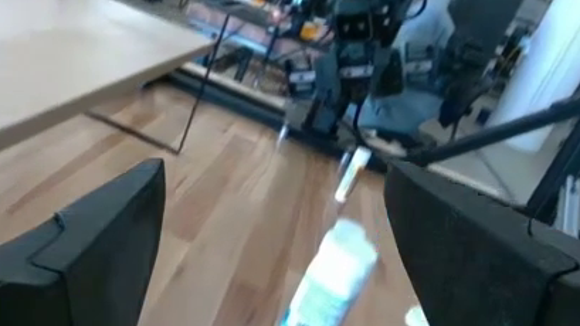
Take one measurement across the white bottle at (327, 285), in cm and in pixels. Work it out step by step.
Real span ≈ 3.8 cm
Edge pixels: (305, 273), (354, 300)
Span in pixels = √((354 - 305)² + (300 - 273)²) = 56 px
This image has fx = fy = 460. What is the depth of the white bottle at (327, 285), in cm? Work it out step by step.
Distance = focal length × real span / span in pixels = 460 × 3.8 / 56 = 31.2 cm
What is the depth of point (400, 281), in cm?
46.7
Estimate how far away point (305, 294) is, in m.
0.336
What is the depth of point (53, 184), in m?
0.416
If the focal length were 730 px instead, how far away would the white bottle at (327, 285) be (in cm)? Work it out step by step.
Distance = focal length × real span / span in pixels = 730 × 3.8 / 56 = 49.5 cm
